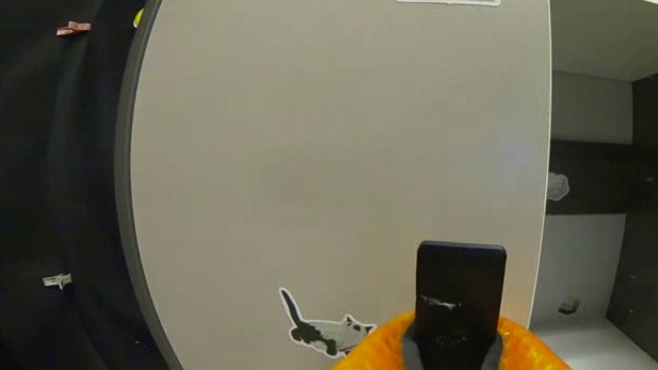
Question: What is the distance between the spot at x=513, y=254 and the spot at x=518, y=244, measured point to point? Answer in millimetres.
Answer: About 6 mm

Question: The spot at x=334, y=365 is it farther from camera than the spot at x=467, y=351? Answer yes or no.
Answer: Yes

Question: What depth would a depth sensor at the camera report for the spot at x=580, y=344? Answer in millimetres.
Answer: About 352 mm

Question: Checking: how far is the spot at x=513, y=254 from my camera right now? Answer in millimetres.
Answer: About 133 mm

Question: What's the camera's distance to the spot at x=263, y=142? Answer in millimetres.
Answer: About 170 mm

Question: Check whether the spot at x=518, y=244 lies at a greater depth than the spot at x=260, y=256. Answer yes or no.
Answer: No

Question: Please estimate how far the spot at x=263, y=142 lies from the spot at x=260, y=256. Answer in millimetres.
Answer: About 66 mm

